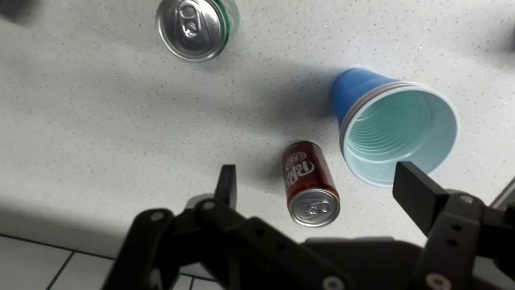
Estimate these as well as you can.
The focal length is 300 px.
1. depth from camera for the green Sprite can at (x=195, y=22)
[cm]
Approx. 22.6 cm.
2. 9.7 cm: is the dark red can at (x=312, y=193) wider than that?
Nope.
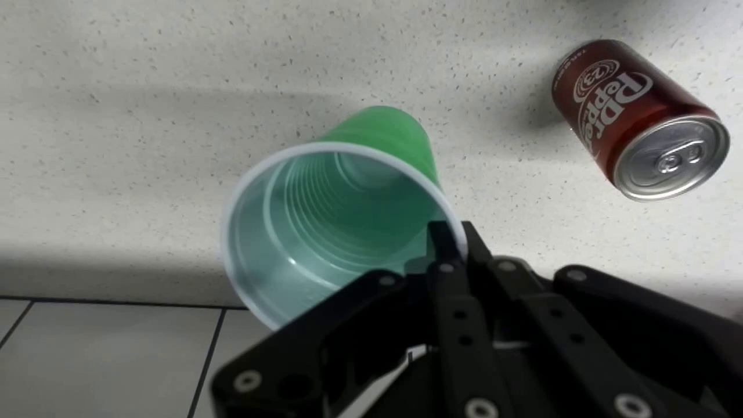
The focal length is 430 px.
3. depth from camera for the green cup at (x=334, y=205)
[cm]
Approx. 22.4 cm.
